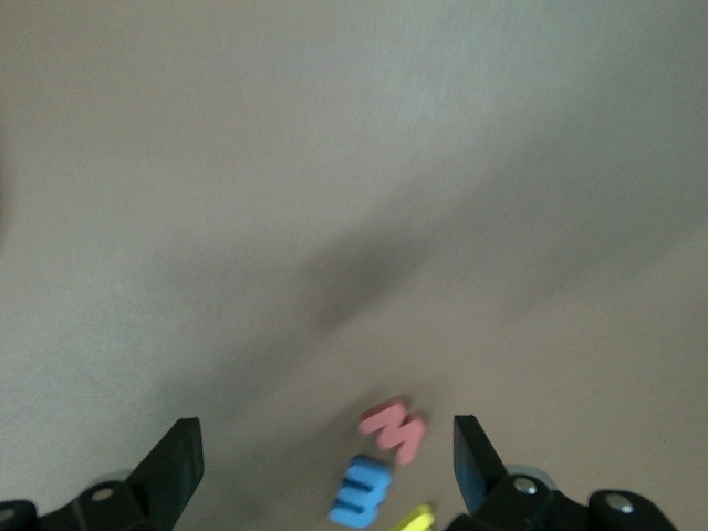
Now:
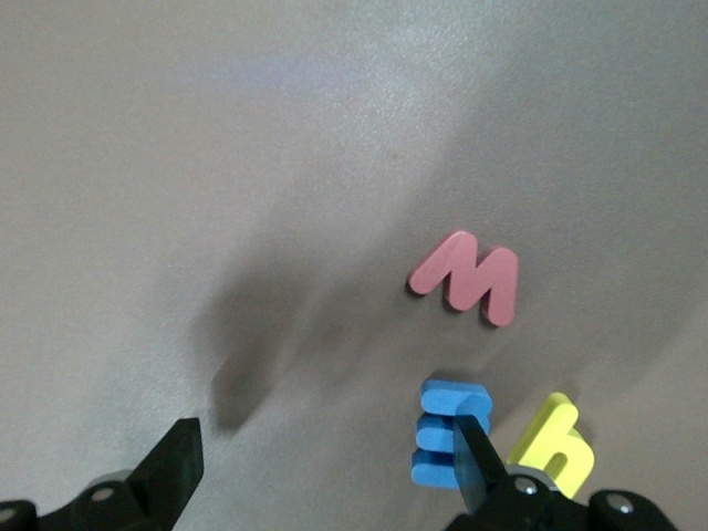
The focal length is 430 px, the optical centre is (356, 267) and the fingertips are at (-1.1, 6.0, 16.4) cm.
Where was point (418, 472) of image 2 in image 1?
[334, 513]
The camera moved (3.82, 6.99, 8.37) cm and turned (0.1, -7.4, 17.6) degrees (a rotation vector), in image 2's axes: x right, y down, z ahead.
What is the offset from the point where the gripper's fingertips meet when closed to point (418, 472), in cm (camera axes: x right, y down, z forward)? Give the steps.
In image 1: (334, 513)
Lens distortion: small
Corrected for the turn = (334, 513) rotated by (-0.1, 7.4, -17.6) degrees = (466, 504)
Disparity in x = 466 - 418 = 48 px
Pixels from centre = 466 - 356 = 110 px
Depth = (focal length * move right - pixels from centre * move ahead) / disparity = (430 * 3.82 - 110 * 8.37) / 48 = (1642.6 - 920.7) / 48 = 721.9 / 48 = 15.0 cm
Right of the camera = (x - centre x) * depth / focal length = (418 - 356) * 15.0 / 430 = 2.2 cm
Down from the camera = (y - centre y) * depth / focal length = (472 - 267) * 15.0 / 430 = 7.2 cm
From the fingertips = (right, down, depth) - fingertips = (2.2, 7.2, 15.0) - (-1.1, 6.0, 16.4) = (3.3, 1.2, -1.4) cm
Would closing now pinch that exact spot? maybe
